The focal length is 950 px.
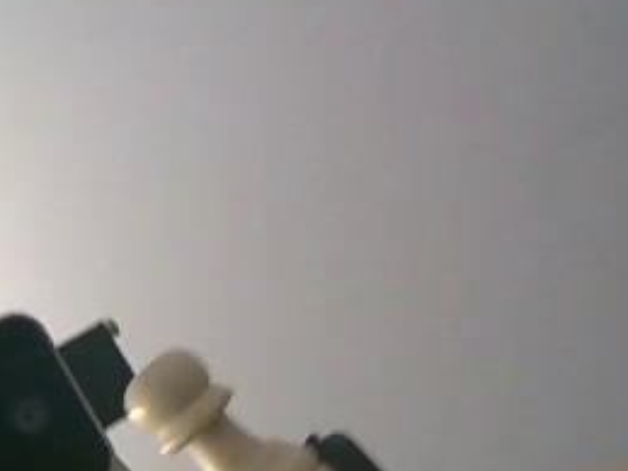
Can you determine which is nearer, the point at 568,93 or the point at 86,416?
the point at 86,416

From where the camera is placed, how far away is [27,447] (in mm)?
194

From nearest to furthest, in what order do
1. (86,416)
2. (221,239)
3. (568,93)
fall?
1. (86,416)
2. (568,93)
3. (221,239)

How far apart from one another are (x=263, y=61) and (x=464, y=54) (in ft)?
0.362

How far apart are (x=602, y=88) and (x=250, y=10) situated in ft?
0.641

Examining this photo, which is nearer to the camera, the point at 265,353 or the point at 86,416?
the point at 86,416

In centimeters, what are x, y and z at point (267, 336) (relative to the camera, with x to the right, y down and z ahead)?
(-2.8, 6.2, 57.4)

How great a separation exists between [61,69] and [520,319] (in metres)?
0.301

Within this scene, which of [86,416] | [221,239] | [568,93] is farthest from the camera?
[221,239]

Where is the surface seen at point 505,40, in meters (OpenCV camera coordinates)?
(0.102, -0.104, 0.522)

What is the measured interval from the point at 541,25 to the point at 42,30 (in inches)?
10.89

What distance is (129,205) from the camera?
0.565 m

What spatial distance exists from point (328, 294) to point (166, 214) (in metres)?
0.107

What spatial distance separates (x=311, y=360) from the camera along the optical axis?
0.575 m

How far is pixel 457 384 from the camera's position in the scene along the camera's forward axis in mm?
569

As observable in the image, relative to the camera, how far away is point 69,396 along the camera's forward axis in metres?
0.202

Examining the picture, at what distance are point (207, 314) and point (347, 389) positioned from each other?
97 millimetres

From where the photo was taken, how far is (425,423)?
57.7 cm

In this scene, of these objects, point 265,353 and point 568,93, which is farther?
point 265,353

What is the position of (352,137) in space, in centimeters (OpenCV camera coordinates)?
(2.2, -5.4, 54.3)

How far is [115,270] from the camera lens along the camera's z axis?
1.886 feet

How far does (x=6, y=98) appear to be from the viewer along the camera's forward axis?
21.95 inches

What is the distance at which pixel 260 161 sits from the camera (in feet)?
1.809
